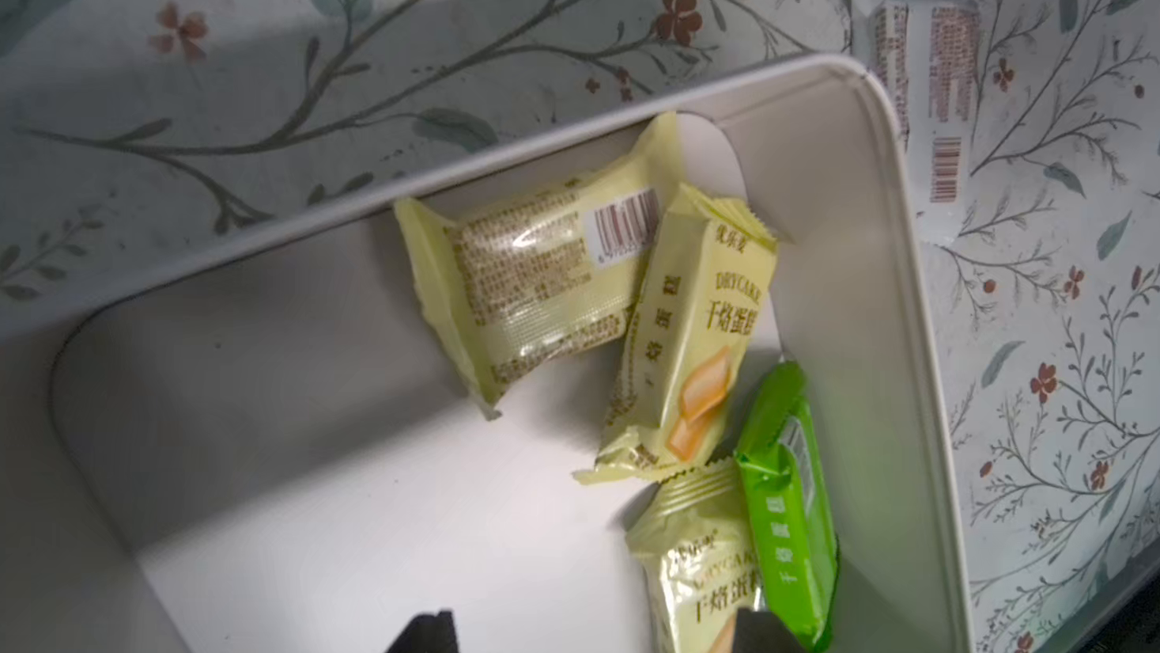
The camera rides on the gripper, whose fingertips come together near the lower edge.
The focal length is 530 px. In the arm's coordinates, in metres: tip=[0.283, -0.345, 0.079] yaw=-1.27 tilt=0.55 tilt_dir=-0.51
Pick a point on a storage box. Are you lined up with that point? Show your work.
Storage box: pixel (925, 372)
Where the gripper would land: (498, 506)
Error right in the image ≈ 0.099 m
Error up in the image ≈ 0.037 m
Image right, in the arm's axes = (cos(yaw), sin(yaw)) = (cos(-1.27), sin(-1.27)) = (0.296, -0.955)
Image up, in the arm's axes = (-sin(yaw), cos(yaw)) = (0.955, 0.296)
Move = error right · image right + error up · image up = 0.099 · (0.296, -0.955) + 0.037 · (0.955, 0.296) = (0.065, -0.084) m
New position = tip + move = (0.283, -0.345) + (0.065, -0.084) = (0.348, -0.429) m
Length of the move = √(0.065² + (-0.084)²) = 0.106 m
Lined up (within 0.02 m)? 0.106 ≥ 0.02, so no
